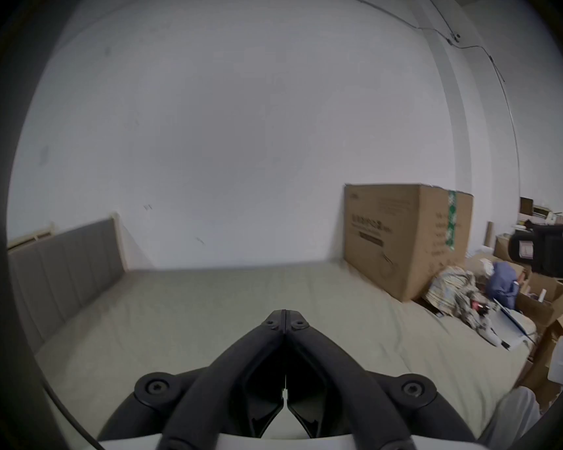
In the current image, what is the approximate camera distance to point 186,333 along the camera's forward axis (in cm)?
49.5

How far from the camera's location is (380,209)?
815 mm

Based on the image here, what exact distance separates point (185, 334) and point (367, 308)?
2.211ft

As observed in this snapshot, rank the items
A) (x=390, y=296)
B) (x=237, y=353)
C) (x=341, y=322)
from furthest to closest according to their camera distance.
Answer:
(x=390, y=296)
(x=341, y=322)
(x=237, y=353)

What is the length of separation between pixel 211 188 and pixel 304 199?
21.90 inches

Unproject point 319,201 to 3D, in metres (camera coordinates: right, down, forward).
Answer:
(0.238, -0.148, 1.137)

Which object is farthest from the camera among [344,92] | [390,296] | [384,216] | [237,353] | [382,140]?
[382,140]

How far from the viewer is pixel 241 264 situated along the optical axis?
3.651 feet

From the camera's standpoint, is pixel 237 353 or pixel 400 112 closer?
pixel 237 353

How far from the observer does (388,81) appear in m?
1.049

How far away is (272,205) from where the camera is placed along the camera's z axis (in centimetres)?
109.0

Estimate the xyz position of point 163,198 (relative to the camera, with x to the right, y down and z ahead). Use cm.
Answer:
(-70.0, -16.3, 96.2)

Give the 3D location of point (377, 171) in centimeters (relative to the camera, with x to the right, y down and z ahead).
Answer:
(67.4, -38.6, 117.0)

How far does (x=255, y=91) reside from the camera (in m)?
0.942

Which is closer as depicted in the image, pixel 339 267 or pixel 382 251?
pixel 382 251

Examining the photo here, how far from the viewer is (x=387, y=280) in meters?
0.754

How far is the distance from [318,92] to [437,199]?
95.4 cm

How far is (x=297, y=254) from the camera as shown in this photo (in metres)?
1.167

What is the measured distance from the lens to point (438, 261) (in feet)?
2.074

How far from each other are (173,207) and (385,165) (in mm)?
1439

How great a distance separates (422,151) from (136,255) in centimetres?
232.2

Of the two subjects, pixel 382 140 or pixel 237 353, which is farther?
pixel 382 140

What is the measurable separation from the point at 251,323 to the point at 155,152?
1068mm
